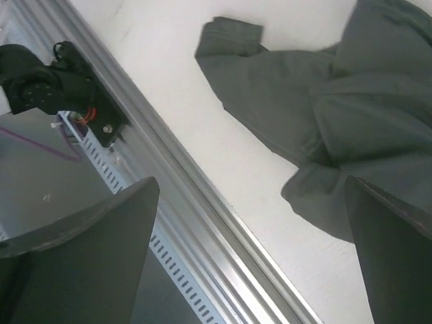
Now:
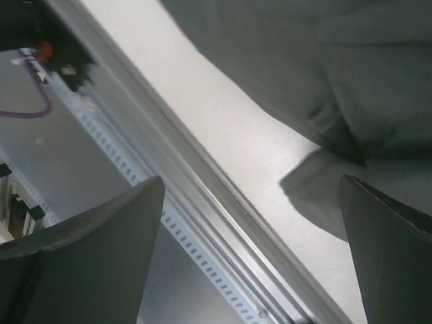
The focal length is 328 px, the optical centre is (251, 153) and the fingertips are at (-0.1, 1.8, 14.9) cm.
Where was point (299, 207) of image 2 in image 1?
[297, 205]
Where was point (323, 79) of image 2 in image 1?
[311, 120]
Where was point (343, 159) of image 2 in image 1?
[325, 166]
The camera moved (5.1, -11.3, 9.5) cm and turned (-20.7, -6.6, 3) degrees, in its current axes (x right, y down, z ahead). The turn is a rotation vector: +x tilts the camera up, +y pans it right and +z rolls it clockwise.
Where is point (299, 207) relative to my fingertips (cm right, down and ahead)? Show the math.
In image 1: (297, 205)
Lens distortion: small
Without the rotation = (297, 205) rotated by (20.7, 6.6, -3) degrees = (337, 81)
Parallax in y = 81 - 207 = -126 px
Pixels from centre = 81 - 153 = -72 px
Depth = (focal length * move down - pixels from centre * move ahead) / parallax = (328 * (-11.3) - (-72) * 9.5) / (-126) = (-3706.4 - (-684)) / (-126) = -3022.4 / (-126) = 24.0 cm
Right of the camera = (x - centre x) * depth / focal length = (299 - 251) * 24.0 / 328 = 3.5 cm
Down from the camera = (y - centre y) * depth / focal length = (207 - 153) * 24.0 / 328 = 4.0 cm
From the fingertips = (right, down, depth) - fingertips = (3.5, 4.0, 24.0) - (-0.1, 1.8, 14.9) = (3.6, 2.2, 9.1) cm
Between the fingers? no
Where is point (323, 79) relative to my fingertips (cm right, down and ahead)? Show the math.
In image 1: (311, 120)
Lens distortion: small
Without the rotation = (311, 120) rotated by (20.7, 6.6, -3) degrees = (355, -18)
Parallax in y = -18 - 79 = -97 px
Pixels from centre = -18 - 153 = -171 px
Depth = (focal length * move down - pixels from centre * move ahead) / parallax = (328 * (-11.3) - (-171) * 9.5) / (-97) = (-3706.4 - (-1624.5)) / (-97) = -2081.9 / (-97) = 21.5 cm
Right of the camera = (x - centre x) * depth / focal length = (323 - 251) * 21.5 / 328 = 4.7 cm
Down from the camera = (y - centre y) * depth / focal length = (79 - 153) * 21.5 / 328 = -4.9 cm
From the fingertips = (right, down, depth) - fingertips = (4.7, -4.9, 21.5) - (-0.1, 1.8, 14.9) = (4.8, -6.7, 6.6) cm
Between the fingers? no
